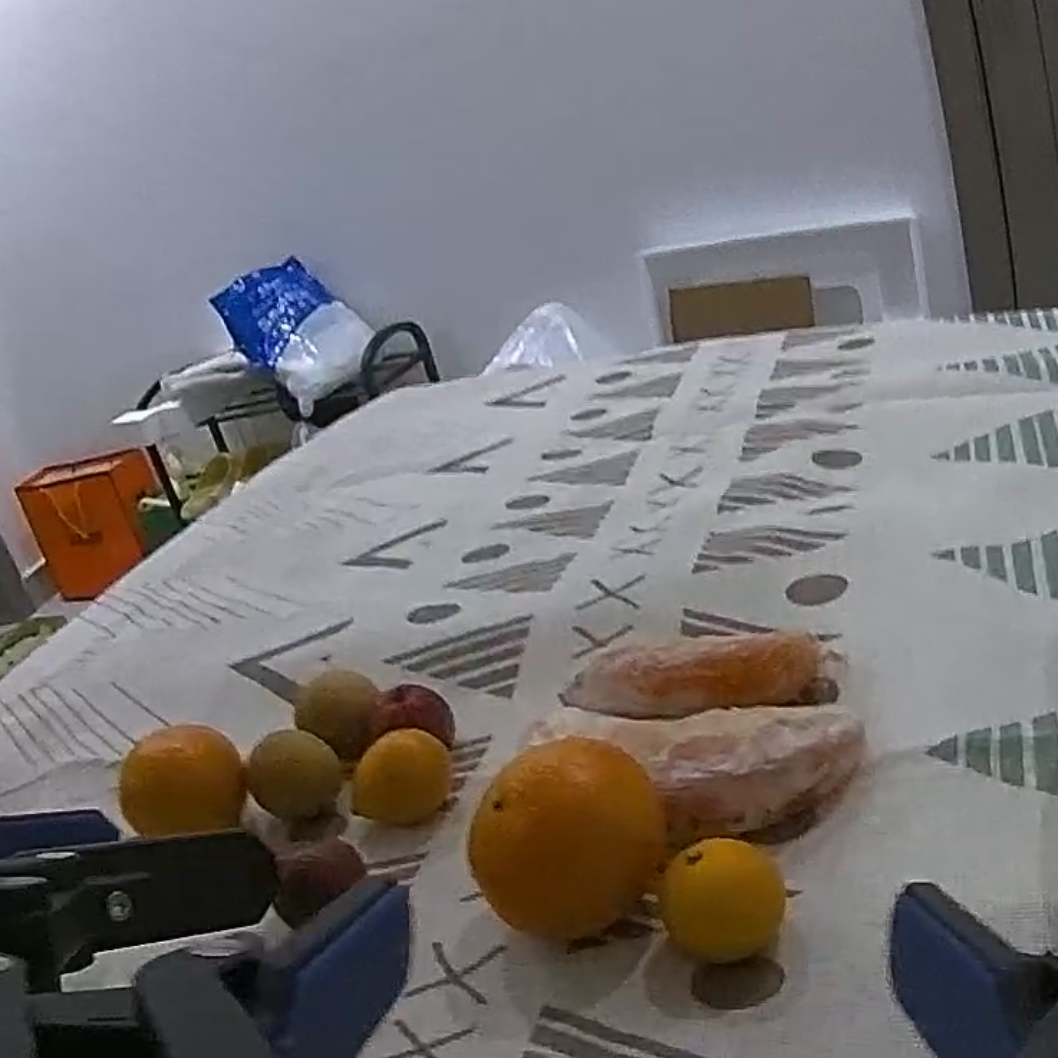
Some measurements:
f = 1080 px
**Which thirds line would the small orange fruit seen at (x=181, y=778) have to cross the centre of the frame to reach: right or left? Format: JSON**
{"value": "right"}

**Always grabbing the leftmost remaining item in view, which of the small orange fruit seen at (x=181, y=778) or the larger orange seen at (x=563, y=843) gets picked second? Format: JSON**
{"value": "the larger orange"}

